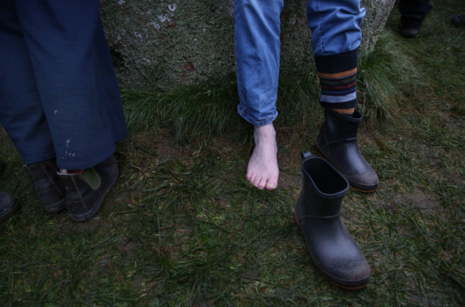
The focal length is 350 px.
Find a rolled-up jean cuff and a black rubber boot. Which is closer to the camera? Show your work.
Rolled-up jean cuff: at (257, 121), depth ≈ 111.6 cm
Black rubber boot: at (328, 225), depth ≈ 89.6 cm
Comparison: 89.6 < 111.6
Closer to the camera: black rubber boot
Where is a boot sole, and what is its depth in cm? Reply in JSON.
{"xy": [330, 278], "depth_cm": 86.0}
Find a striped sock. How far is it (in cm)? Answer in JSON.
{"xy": [338, 80], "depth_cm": 106.4}
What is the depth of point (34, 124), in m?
0.96
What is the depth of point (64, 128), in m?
0.91
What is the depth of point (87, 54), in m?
0.91
